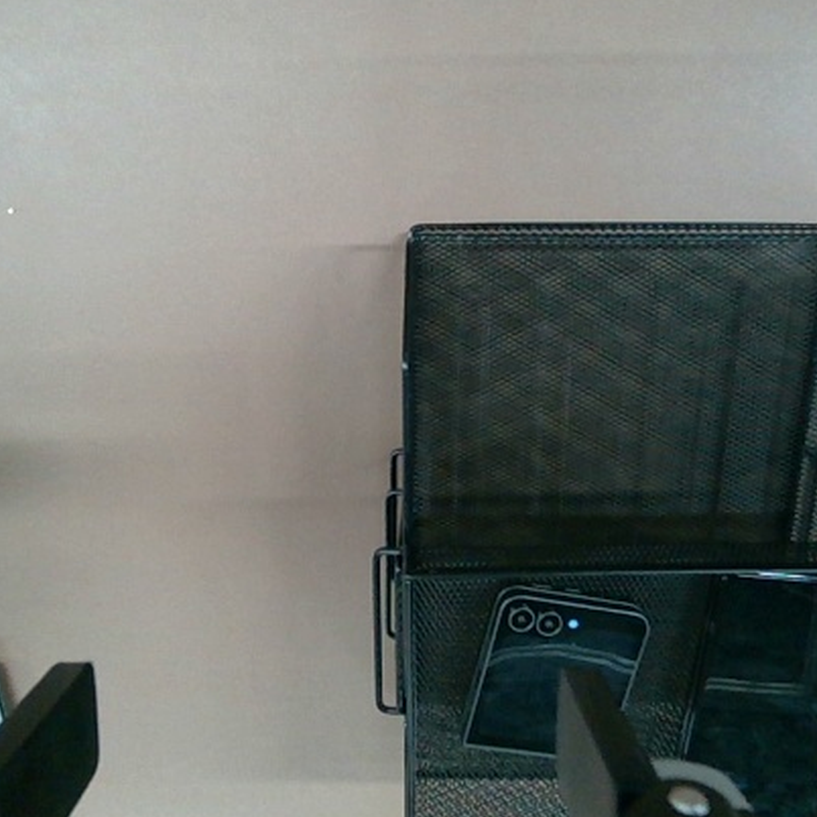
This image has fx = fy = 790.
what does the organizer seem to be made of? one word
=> Metal
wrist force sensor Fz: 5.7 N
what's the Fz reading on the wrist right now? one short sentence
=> The wrist Fz reading is 5.7 N.
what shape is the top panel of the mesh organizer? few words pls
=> roughly rectangular
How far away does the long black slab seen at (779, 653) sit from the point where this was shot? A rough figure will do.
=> 37 centimeters
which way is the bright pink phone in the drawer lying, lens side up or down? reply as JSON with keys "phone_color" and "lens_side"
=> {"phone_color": "dark/black, not bright pink", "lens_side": "up"}
